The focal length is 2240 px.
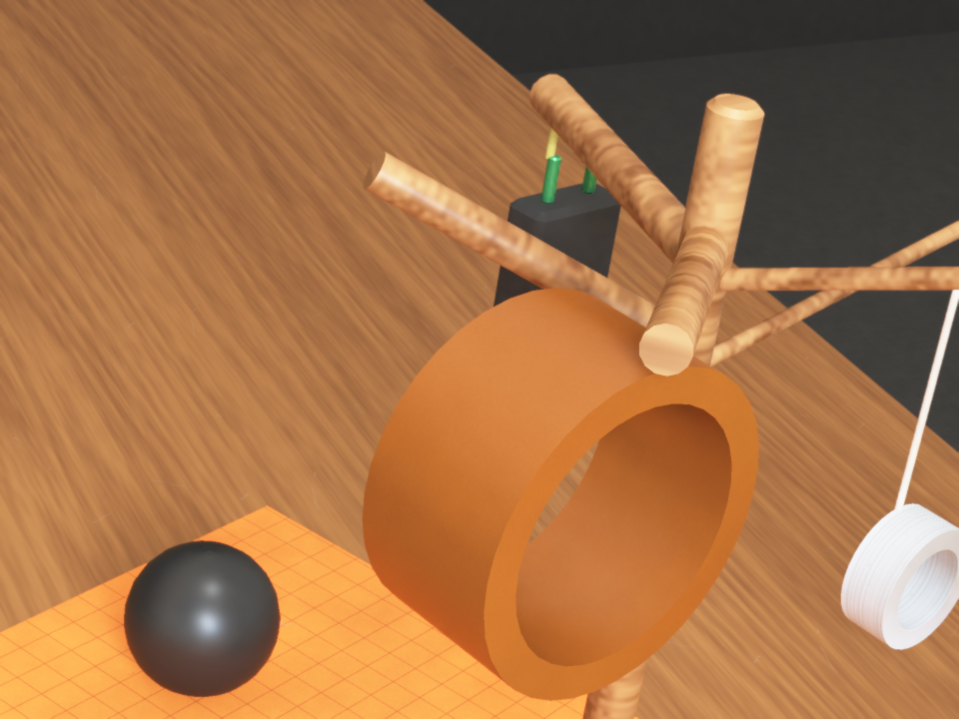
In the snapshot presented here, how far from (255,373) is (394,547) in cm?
49.2

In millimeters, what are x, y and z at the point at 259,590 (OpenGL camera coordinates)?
(-79, -83, -804)

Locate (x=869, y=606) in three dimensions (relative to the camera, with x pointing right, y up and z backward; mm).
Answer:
(134, -85, -772)

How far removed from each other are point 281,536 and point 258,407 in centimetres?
11.0

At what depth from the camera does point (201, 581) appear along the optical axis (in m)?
0.794

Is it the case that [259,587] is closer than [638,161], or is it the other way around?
[638,161]

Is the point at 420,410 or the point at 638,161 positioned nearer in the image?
the point at 420,410

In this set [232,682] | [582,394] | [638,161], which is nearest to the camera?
[582,394]

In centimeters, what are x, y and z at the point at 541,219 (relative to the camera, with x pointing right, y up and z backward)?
(2.0, 4.5, -72.1)

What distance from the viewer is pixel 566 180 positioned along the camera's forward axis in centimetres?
132.0

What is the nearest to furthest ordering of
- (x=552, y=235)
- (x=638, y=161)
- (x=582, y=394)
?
(x=582, y=394) → (x=638, y=161) → (x=552, y=235)

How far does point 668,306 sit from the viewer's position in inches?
21.76

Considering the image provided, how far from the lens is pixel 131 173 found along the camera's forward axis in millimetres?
1238

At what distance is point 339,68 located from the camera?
1.432 metres

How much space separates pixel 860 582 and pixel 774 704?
116mm

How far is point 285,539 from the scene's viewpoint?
36.46 inches

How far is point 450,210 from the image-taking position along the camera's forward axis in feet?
2.032

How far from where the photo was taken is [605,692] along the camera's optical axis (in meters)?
0.700

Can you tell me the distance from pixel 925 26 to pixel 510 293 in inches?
135.38

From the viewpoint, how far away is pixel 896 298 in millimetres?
2982

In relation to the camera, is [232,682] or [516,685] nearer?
[516,685]

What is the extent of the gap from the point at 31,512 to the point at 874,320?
2112 millimetres

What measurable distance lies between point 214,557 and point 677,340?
31.0 cm
